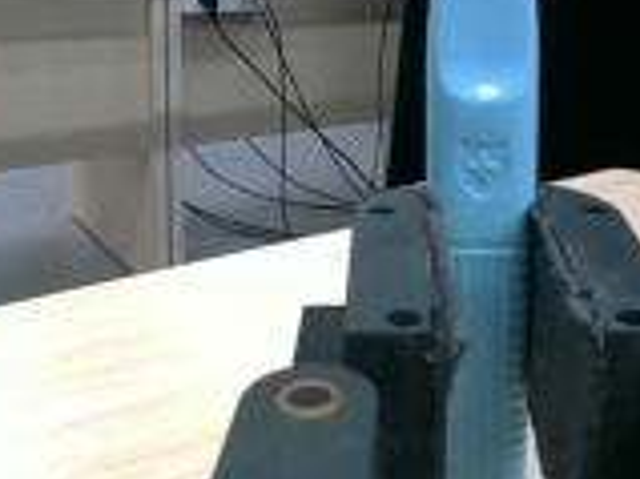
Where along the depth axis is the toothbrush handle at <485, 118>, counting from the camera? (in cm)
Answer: About 8.3 centimeters.
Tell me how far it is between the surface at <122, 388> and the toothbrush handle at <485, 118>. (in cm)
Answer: Estimated: 33.1 centimeters.
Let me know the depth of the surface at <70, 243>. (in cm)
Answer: Roughly 200.4 centimeters from the viewpoint.
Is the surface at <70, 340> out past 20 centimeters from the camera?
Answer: Yes.
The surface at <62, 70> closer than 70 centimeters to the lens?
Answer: No.
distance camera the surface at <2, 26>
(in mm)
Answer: That's 1413 millimeters.
